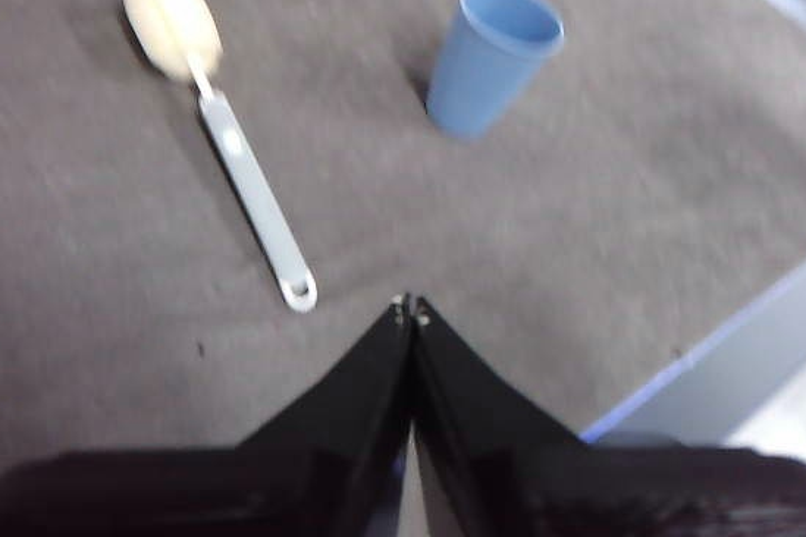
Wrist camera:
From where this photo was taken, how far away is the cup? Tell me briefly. I'd say 0.482 m.
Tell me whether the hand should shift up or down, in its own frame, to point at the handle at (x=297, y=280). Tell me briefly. It's down in the gripper's frame.
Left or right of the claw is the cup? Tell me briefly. Confirmed: right.
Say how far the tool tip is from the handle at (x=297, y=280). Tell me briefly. The handle is 0.273 m away.
